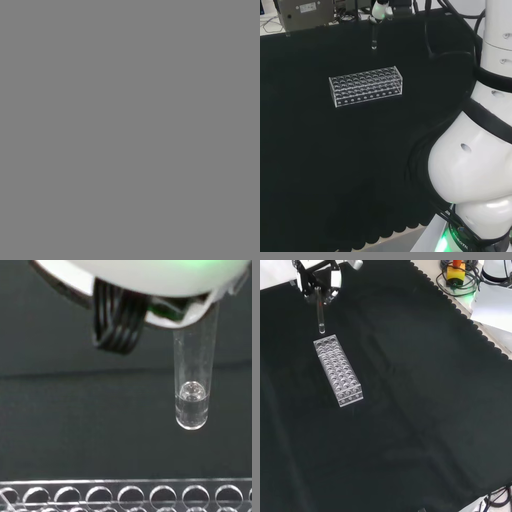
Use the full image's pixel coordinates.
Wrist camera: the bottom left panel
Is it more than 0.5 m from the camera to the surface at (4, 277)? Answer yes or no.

Yes.

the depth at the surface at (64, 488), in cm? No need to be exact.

Roughly 41 cm from the viewpoint.

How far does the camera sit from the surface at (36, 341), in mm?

That's 567 mm.

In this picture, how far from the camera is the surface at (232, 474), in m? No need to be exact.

About 0.40 m.

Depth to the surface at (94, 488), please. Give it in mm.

Around 400 mm.

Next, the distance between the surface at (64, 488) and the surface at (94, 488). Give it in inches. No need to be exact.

It comes to 1 in.

